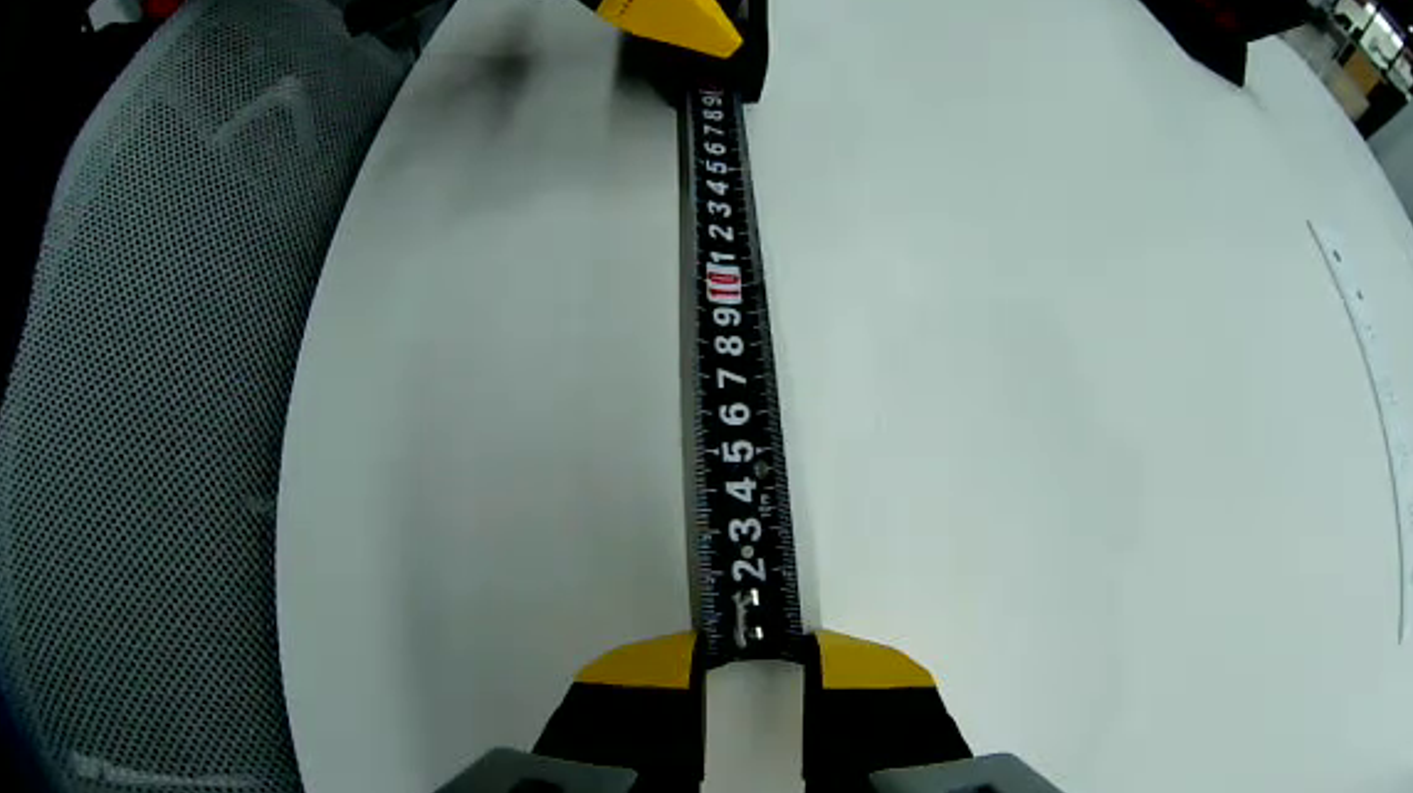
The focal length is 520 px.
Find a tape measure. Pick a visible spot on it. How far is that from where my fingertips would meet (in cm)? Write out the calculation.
Where the fingertips would meet: at (773, 612), depth ≈ 12.5 cm
Tape measure: at (742, 542), depth ≈ 11.6 cm
Ahead = object depth − fingertip depth = 11.6 − 12.5 = -0.9 cm
Right of the fingertips ≈ -0.8 cm
Down from the fingertips ≈ -2.3 cm
Straight-line distance = √(ahead² + right² + down²) = √((-0.9)² + (-0.8)² + (-2.3)²) = 2.6 cm
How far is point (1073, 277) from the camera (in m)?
0.165
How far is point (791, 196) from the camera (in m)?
0.180
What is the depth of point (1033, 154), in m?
0.189
